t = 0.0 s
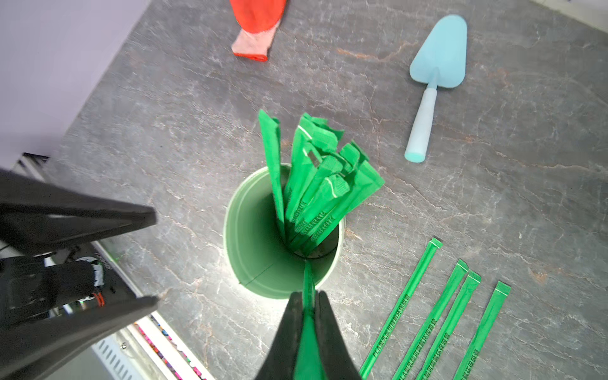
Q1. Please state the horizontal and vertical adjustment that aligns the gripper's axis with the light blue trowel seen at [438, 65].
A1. 18.9 cm to the right / 9.4 cm up

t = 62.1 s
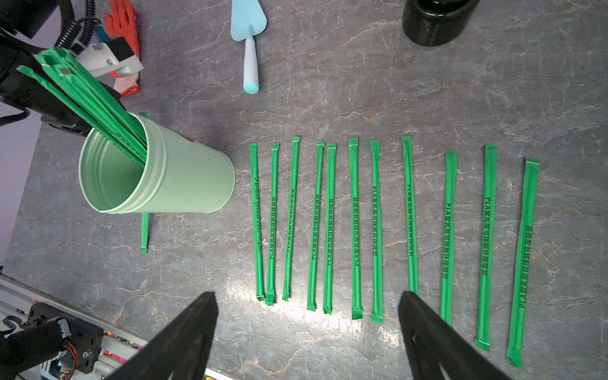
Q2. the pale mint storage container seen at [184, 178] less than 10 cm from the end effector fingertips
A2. nope

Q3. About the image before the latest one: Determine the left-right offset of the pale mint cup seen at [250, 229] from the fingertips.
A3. 5.7 cm to the left

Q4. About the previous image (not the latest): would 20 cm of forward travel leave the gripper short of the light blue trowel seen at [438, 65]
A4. yep

